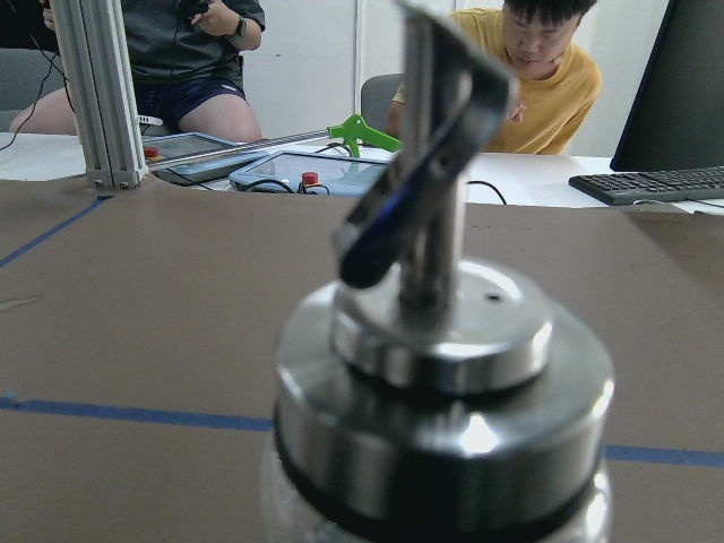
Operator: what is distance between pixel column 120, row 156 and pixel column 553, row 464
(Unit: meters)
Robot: Approximately 0.635 meters
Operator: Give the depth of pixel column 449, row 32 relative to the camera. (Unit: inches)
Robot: Approximately 4.2 inches
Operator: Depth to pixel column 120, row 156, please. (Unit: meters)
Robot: Approximately 0.624 meters
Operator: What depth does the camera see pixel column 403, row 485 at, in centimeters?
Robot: Approximately 11.1 centimeters
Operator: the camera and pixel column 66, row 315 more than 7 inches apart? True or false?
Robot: True
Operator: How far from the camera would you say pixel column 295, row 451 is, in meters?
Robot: Approximately 0.125 meters
